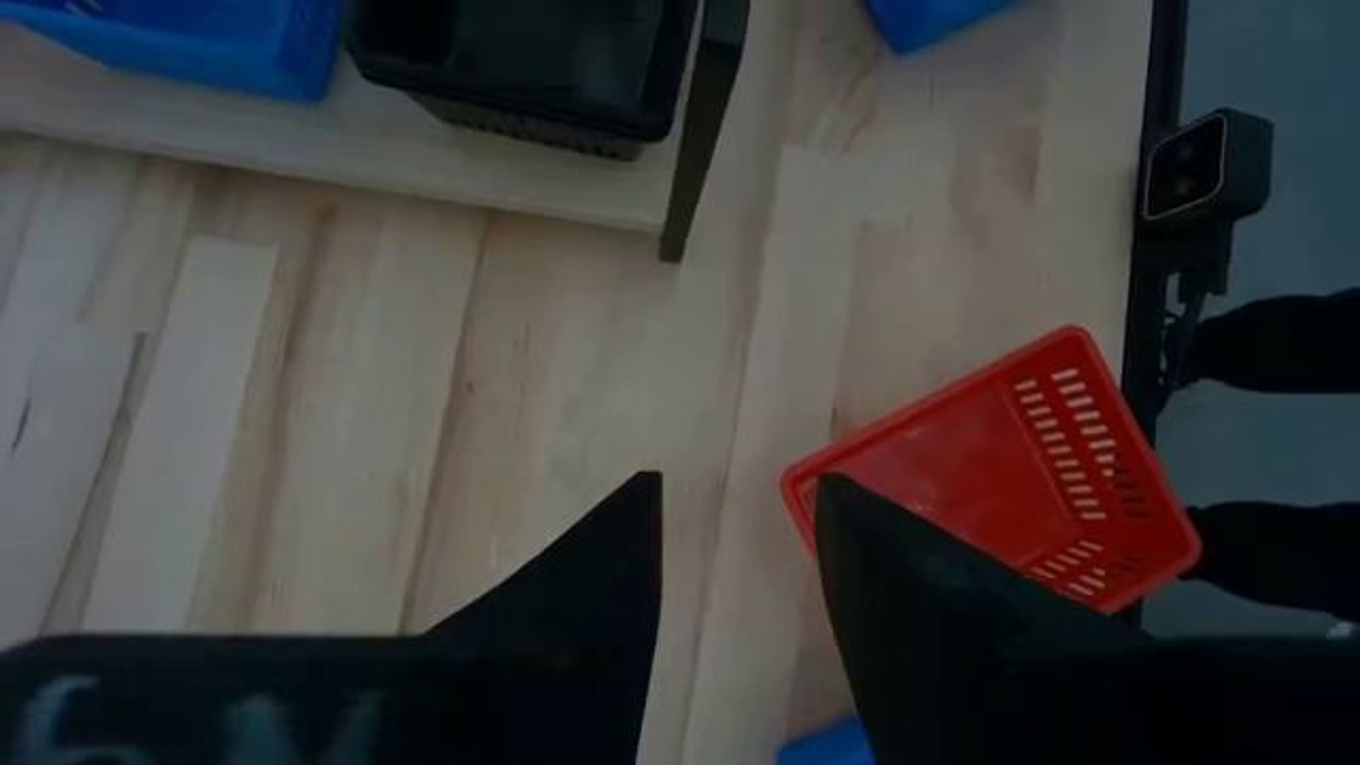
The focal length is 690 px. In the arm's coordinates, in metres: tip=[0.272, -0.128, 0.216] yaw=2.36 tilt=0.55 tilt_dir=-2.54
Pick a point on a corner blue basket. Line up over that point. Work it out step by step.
Corner blue basket: at (124, 39)
Spot straight below the gripper: (655, 519)
Error right in the image ≈ -0.191 m
Error up in the image ≈ 0.161 m
Image right, in the arm's axes = (cos(yaw), sin(yaw)) = (cos(2.36), sin(2.36)) = (-0.710, 0.704)
Image up, in the arm's axes = (-sin(yaw), cos(yaw)) = (-0.704, -0.710)
Move = error right * image right + error up * image up = -0.191 * (-0.710, 0.704) + 0.161 * (-0.704, -0.710) = (0.022, -0.249) m
Target = tip + move = (0.272, -0.128) + (0.022, -0.249) = (0.294, -0.377) m
Length of the move = sqrt(0.022^2 + (-0.249)^2) = 0.250 m
Lined up before the move (within 0.02 m)? 0.250 >= 0.02, so no
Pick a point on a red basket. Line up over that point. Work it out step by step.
Red basket: at (1012, 455)
Spot straight below the gripper: (655, 519)
Error right in the image ≈ 0.179 m
Error up in the image ≈ 0.031 m
Image right, in the arm's axes = (cos(yaw), sin(yaw)) = (cos(2.36), sin(2.36)) = (-0.710, 0.704)
Image up, in the arm's axes = (-sin(yaw), cos(yaw)) = (-0.704, -0.710)
Move = error right * image right + error up * image up = 0.179 * (-0.710, 0.704) + 0.031 * (-0.704, -0.710) = (-0.149, 0.104) m
Target = tip + move = (0.272, -0.128) + (-0.149, 0.104) = (0.123, -0.024) m
Length of the move = sqrt((-0.149)^2 + 0.104^2) = 0.182 m
Lined up before the move (within 0.02 m)? 0.182 >= 0.02, so no
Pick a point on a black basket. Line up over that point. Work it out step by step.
Black basket: at (502, 88)
Spot straight below the gripper: (655, 519)
Error right in the image ≈ -0.062 m
Error up in the image ≈ 0.147 m
Image right, in the arm's axes = (cos(yaw), sin(yaw)) = (cos(2.36), sin(2.36)) = (-0.710, 0.704)
Image up, in the arm's axes = (-sin(yaw), cos(yaw)) = (-0.704, -0.710)
Move = error right * image right + error up * image up = -0.062 * (-0.710, 0.704) + 0.147 * (-0.704, -0.710) = (-0.059, -0.148) m
Target = tip + move = (0.272, -0.128) + (-0.059, -0.148) = (0.213, -0.276) m
Length of the move = sqrt((-0.059)^2 + (-0.148)^2) = 0.159 m
Lined up before the move (within 0.02 m)? 0.159 >= 0.02, so no
